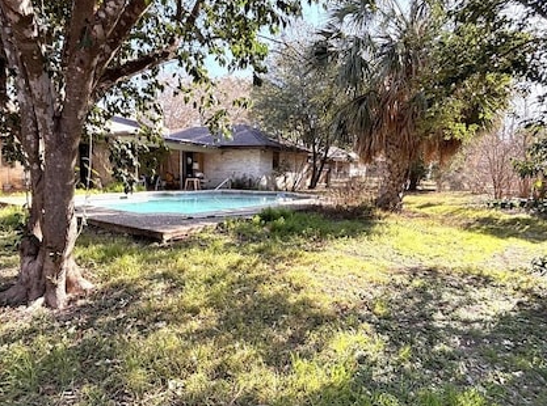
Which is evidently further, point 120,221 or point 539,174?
point 120,221

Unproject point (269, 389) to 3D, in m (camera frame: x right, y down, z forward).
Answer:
(-0.04, 1.32, 2.52)

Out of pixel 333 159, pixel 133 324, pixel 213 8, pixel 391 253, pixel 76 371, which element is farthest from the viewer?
pixel 333 159

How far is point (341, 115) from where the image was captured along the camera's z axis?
10480 mm

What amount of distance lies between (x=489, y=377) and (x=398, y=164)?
8.17 m

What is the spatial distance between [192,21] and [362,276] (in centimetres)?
392

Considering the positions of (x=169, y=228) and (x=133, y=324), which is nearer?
(x=133, y=324)

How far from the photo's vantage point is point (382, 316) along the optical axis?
3.86m

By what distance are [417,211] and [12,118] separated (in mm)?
11115

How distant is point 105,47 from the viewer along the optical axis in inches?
125

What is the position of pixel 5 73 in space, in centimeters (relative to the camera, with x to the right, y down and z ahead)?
(-284, -136, 372)

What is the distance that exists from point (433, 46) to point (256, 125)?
15791mm

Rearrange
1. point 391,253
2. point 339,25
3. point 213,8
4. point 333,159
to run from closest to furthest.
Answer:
point 213,8 → point 391,253 → point 339,25 → point 333,159

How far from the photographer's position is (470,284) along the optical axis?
199 inches

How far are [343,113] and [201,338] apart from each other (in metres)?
8.56

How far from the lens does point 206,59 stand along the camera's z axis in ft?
16.1

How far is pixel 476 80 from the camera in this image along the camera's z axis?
21.3ft

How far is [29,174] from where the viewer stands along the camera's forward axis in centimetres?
370

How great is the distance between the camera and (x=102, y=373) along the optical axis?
2588mm

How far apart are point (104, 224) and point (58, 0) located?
4186 millimetres

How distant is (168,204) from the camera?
13.2 m

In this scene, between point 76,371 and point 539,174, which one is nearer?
point 76,371

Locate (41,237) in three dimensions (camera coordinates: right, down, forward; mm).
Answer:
(-2471, 372, 3667)
